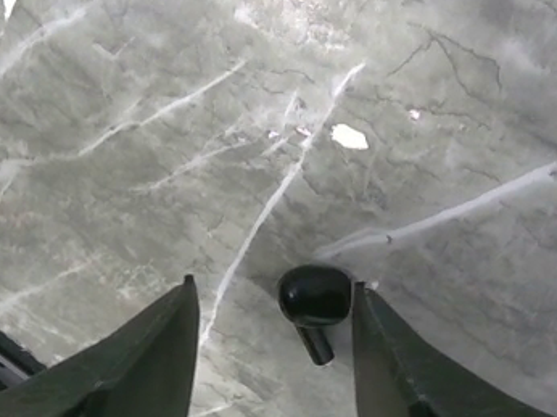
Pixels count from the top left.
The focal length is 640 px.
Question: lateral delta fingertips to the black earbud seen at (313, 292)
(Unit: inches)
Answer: 0.4 inches right

